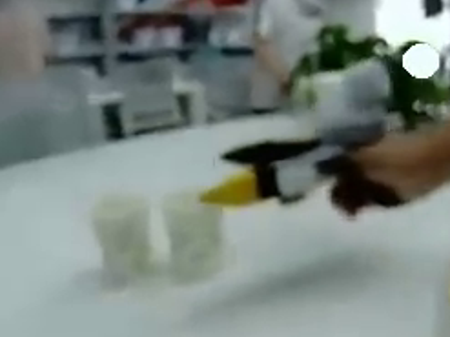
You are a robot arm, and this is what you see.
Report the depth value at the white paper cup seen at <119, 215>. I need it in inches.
15.3 inches
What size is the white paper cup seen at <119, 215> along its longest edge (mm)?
97 millimetres
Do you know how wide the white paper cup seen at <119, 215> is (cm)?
5.1 centimetres
